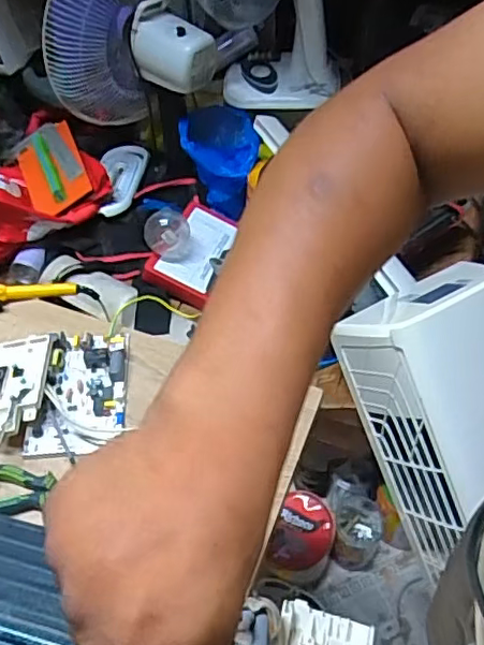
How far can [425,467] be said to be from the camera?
99.2cm

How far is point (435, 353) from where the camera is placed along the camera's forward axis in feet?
3.03

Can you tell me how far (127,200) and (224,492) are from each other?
1.24 metres

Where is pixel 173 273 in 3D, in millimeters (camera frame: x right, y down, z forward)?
(-147, -107, 1312)

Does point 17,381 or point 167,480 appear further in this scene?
point 17,381

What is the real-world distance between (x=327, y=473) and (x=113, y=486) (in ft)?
3.77

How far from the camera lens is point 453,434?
3.104 feet

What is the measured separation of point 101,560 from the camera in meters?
0.24

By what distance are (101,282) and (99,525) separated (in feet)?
3.47

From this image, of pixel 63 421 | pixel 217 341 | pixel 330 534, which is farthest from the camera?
pixel 330 534

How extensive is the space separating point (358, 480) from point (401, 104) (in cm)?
112.0

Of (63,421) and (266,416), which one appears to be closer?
(266,416)

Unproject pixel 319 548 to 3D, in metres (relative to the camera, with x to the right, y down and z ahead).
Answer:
(0.156, 0.456, 1.251)

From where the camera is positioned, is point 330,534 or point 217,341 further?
point 330,534

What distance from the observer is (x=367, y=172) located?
1.058 feet

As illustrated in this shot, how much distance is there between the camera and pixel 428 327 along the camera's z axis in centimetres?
91.6

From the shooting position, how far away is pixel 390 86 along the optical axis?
1.088 ft

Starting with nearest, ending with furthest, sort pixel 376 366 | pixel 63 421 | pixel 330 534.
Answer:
1. pixel 63 421
2. pixel 376 366
3. pixel 330 534

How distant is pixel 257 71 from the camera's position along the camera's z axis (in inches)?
57.01

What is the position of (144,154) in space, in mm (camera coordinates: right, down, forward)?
(-250, -433, 1555)

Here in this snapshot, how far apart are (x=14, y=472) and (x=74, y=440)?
7.4 centimetres

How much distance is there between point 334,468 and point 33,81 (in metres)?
1.18

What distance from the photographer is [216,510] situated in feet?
0.83
